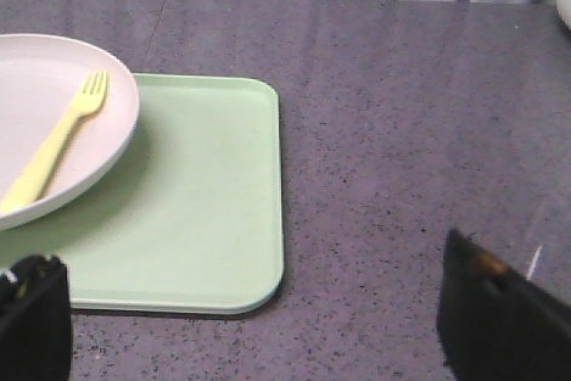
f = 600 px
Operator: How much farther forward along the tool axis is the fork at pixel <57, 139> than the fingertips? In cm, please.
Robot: 35.1 centimetres.
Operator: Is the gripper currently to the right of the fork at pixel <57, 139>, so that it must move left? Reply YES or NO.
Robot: YES.
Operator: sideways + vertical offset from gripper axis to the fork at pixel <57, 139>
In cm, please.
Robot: Left by 15.1 centimetres / down by 10.6 centimetres.
